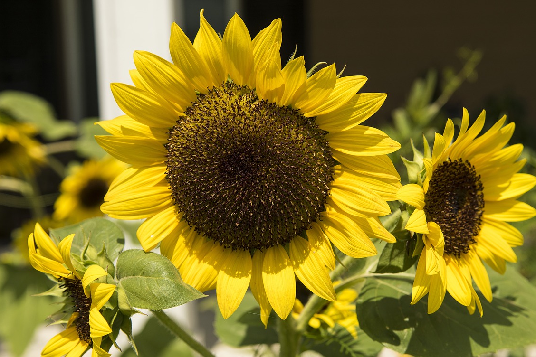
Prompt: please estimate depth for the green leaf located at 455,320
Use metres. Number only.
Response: 0.463

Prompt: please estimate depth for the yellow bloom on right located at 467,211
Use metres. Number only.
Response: 0.464

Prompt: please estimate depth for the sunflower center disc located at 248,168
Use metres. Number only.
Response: 0.459

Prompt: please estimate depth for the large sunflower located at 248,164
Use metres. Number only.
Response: 0.458

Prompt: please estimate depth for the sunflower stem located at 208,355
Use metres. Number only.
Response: 0.468

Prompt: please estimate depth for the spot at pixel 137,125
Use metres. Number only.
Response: 0.467

